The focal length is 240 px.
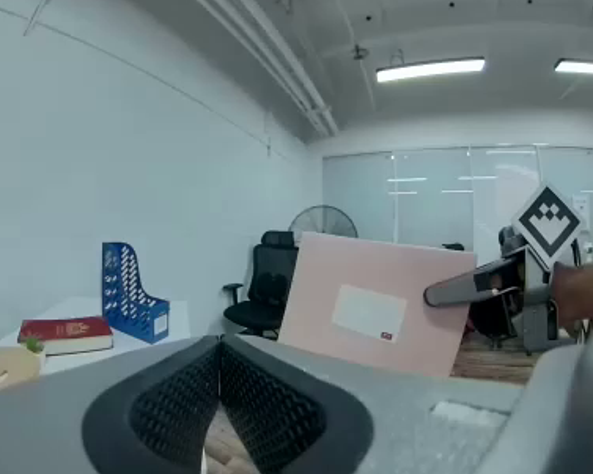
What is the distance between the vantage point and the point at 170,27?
128.8cm

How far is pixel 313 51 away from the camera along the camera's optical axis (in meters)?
2.527

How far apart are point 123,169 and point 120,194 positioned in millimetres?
160

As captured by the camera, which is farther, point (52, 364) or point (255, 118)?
point (255, 118)

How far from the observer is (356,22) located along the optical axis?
250.2cm

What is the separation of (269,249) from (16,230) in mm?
2115

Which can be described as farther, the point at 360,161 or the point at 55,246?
the point at 360,161

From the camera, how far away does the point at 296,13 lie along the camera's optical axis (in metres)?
2.307

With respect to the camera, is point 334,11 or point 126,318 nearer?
point 126,318

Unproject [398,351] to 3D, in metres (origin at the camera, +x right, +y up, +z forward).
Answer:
(0.144, -0.155, 0.319)

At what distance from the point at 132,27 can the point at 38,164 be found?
3.902 ft

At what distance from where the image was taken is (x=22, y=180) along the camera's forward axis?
59.1 cm

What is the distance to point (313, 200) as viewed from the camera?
4087 millimetres

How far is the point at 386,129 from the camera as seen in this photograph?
3766 millimetres

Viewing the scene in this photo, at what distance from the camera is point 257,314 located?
2095 millimetres

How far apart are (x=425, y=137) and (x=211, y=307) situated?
3901 mm

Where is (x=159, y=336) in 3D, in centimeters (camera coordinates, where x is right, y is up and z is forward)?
(-45.2, -36.2, 70.7)
